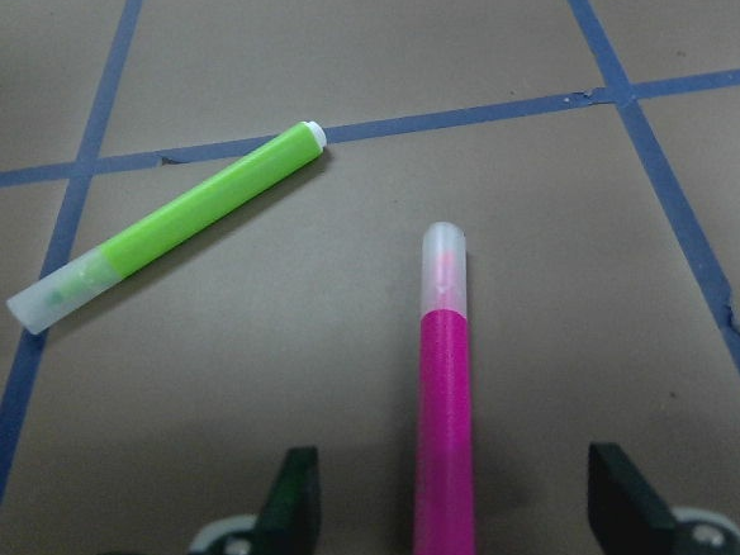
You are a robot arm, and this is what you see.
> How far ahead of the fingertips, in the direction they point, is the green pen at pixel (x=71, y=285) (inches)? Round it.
2in along the approach axis.
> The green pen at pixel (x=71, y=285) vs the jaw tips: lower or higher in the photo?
In the photo, the green pen at pixel (x=71, y=285) appears higher than the jaw tips.
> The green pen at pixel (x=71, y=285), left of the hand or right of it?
For the green pen at pixel (x=71, y=285), it's left.
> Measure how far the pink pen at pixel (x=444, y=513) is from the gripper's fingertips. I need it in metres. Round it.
approx 0.01m
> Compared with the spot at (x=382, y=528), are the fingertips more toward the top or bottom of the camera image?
The fingertips are closer to the top edge than the spot at (x=382, y=528).
